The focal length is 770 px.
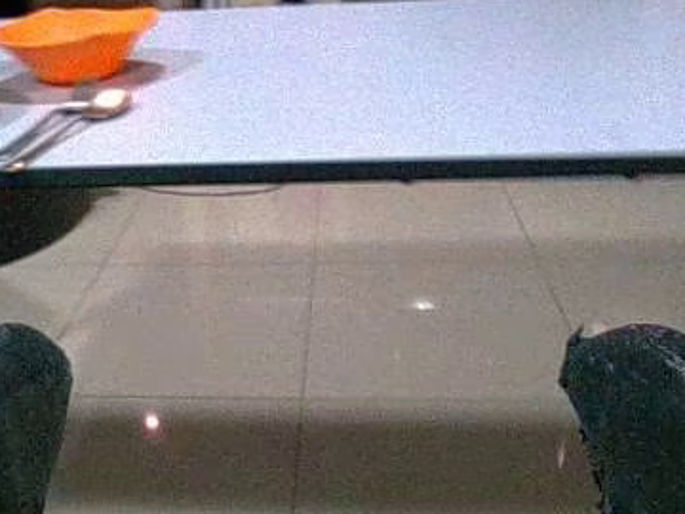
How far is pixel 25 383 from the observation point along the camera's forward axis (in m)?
0.087

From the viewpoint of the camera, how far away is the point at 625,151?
1.946 ft

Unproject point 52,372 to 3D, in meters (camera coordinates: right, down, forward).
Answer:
(-0.037, 0.015, 0.096)

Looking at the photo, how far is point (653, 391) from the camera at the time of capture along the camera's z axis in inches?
3.42

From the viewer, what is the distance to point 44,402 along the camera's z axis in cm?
9.2

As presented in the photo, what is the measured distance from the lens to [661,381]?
3.41 inches

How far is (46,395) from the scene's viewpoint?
0.093 metres

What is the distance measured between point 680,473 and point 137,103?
72.7cm

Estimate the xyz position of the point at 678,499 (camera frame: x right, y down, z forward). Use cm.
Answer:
(3.3, 2.4, 8.1)

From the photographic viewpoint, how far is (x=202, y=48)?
0.926 meters

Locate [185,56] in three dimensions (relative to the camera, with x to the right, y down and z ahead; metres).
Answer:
(-0.184, -0.233, 0.894)

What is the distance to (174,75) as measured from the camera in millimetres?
830

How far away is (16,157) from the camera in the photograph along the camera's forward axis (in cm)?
63.0
